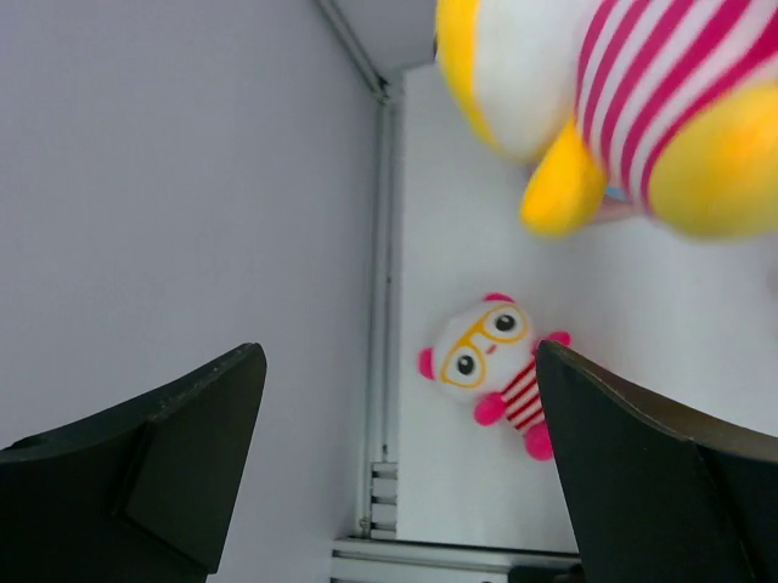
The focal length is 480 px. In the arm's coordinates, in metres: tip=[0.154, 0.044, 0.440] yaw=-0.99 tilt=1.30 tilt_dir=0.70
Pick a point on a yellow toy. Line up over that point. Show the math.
Yellow toy: at (671, 122)
Spot straight below the gripper: (558, 455)
Gap right in the image: about 0.087 m
Gap up in the image: about 0.052 m
Image right, in the arm's axes = (cos(yaw), sin(yaw)) = (cos(-0.99), sin(-0.99)) = (0.549, -0.836)
Image up, in the arm's axes = (-sin(yaw), cos(yaw)) = (0.836, 0.549)
Move = gap right * image right + gap up * image up = 0.087 * (0.549, -0.836) + 0.052 * (0.836, 0.549) = (0.091, -0.044) m
Target = tip + move = (0.154, 0.044) + (0.091, -0.044) = (0.245, 0.000) m
Length of the move = sqrt(0.091^2 + (-0.044)^2) = 0.101 m
Lined up before moving (within 0.02 m)? 0.101 >= 0.02, so no
